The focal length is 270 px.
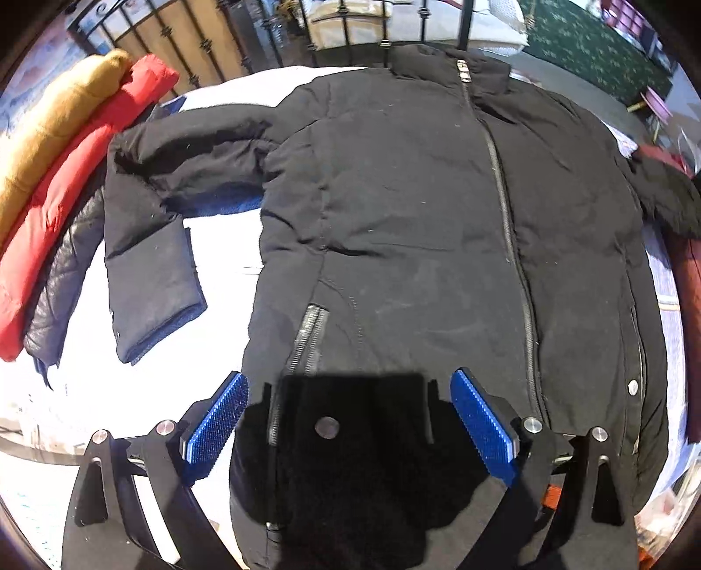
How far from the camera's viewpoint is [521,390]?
0.531ft

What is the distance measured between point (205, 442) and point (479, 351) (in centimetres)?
17.6

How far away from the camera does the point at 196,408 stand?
0.078 metres

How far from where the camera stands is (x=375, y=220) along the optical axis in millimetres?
209

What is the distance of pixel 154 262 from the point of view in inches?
8.97

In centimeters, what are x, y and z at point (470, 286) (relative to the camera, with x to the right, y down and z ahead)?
(9.3, -0.7, 19.5)

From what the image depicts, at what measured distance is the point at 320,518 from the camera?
127mm

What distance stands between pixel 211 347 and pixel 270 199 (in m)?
0.147

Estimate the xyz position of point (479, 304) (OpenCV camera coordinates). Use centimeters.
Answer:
(9.8, 0.8, 18.9)

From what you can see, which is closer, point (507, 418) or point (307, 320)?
point (507, 418)

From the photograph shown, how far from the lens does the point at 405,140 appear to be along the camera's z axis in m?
0.232

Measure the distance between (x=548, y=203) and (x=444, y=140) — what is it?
12.9 cm

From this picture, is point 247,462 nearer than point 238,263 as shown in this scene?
Yes

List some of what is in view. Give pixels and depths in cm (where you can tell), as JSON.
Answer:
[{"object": "black zipped jacket", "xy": [416, 228], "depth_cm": 20.8}, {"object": "metal bed rail", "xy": [306, 26]}]

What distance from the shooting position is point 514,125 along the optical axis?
0.841ft

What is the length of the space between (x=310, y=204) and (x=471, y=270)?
0.464 feet

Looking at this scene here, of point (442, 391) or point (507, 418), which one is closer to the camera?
point (507, 418)

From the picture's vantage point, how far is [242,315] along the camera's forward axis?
236mm
